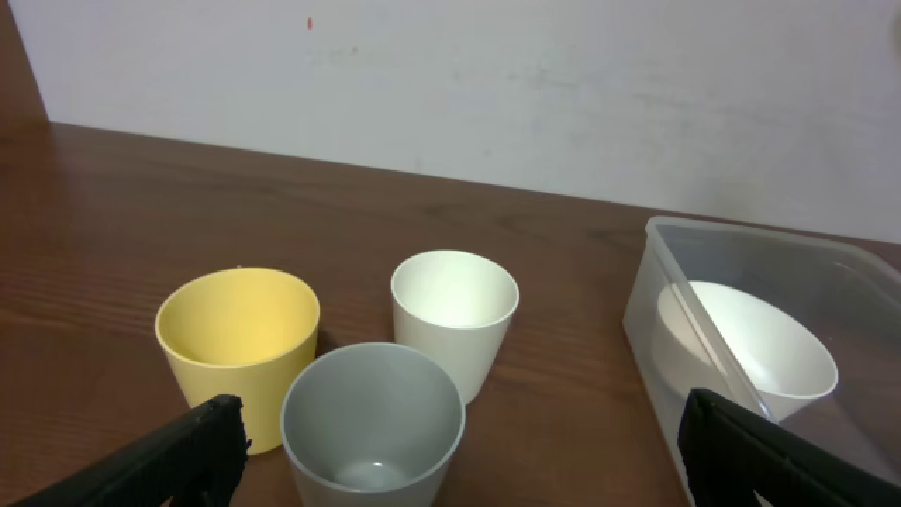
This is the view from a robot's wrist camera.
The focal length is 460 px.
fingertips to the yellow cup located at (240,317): 21 cm
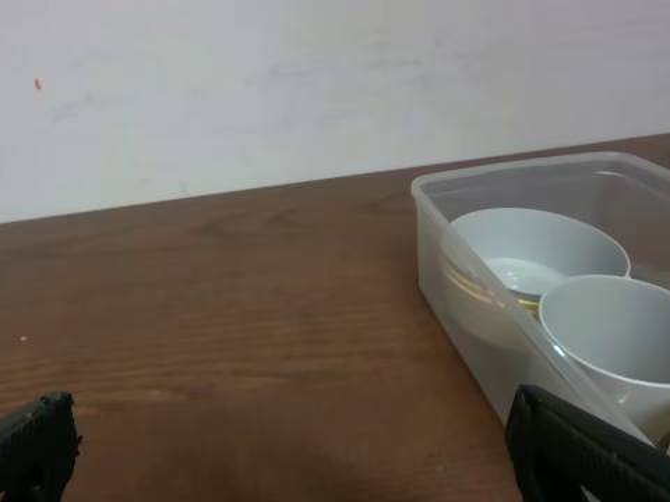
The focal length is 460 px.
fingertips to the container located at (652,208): 36 cm
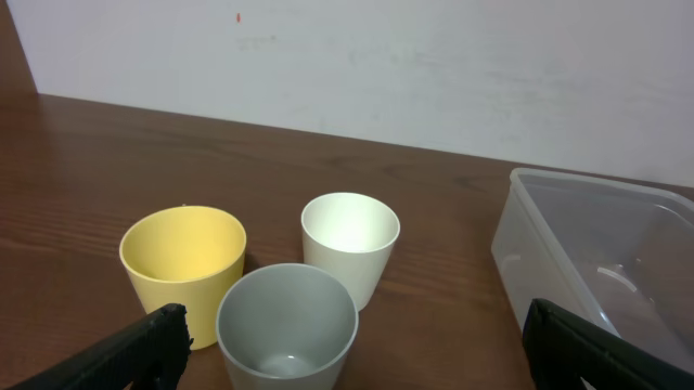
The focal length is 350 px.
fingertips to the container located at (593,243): 39 cm
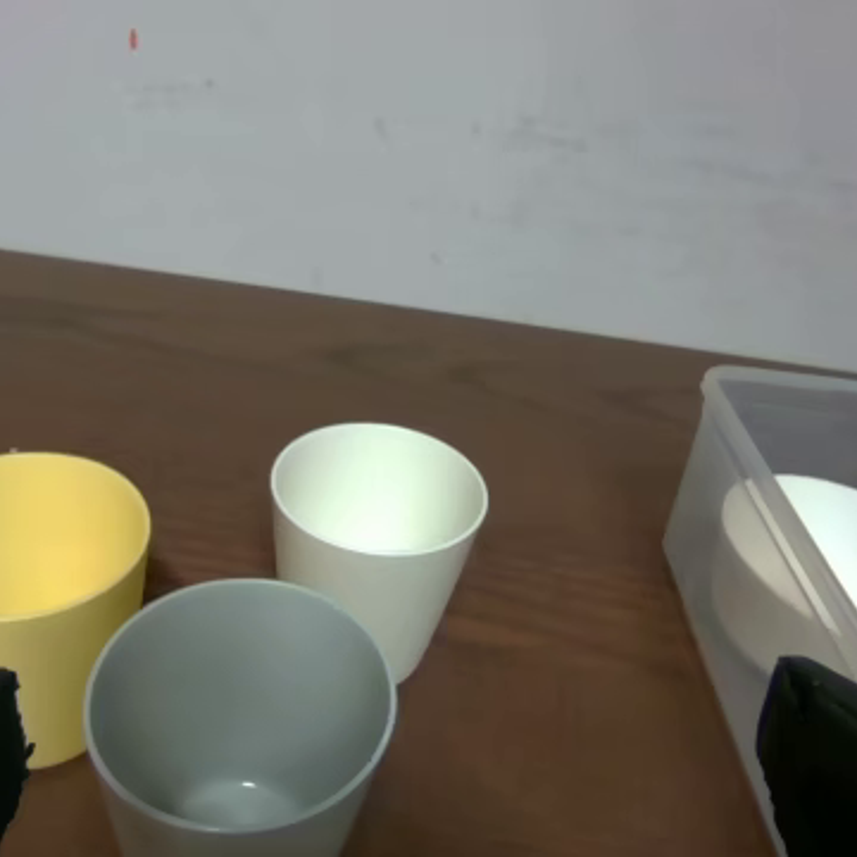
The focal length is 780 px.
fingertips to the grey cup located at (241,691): 16 cm
